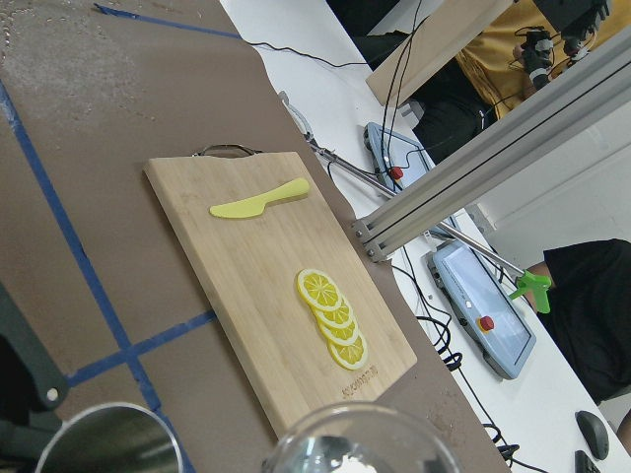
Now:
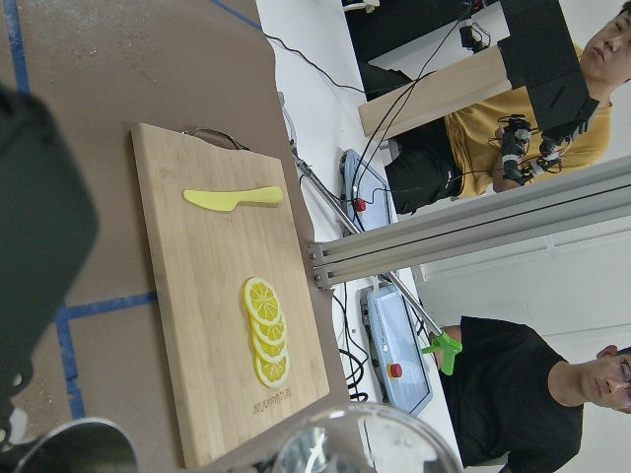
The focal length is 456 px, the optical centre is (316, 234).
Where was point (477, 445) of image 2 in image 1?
[604, 377]
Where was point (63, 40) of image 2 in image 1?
[57, 109]
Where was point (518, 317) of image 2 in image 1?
[605, 234]
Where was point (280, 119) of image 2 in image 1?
[286, 115]
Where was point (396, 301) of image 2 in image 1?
[466, 255]
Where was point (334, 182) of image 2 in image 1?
[364, 159]
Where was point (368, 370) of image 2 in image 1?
[456, 330]
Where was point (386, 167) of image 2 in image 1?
[414, 128]
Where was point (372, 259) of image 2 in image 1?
[417, 217]
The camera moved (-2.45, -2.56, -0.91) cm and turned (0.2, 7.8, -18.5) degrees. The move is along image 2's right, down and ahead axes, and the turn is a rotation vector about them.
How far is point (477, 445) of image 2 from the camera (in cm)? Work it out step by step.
Match in image 1: (604, 377)
Lens distortion: small
With the camera's turn undone = (604, 377) rotated by (-0.2, -7.8, 18.5) degrees = (470, 439)
Shift in x = 470 − 477 = -7 px, too small to triangulate
Depth ≈ 153.0 cm
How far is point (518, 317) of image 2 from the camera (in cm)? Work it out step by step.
Match in image 1: (605, 234)
Lens distortion: small
With the camera's turn undone = (605, 234) rotated by (-0.2, -7.8, 18.5) degrees = (512, 311)
Shift in x = 512 − 518 = -6 px, too small to triangulate
Depth ≈ 232.1 cm
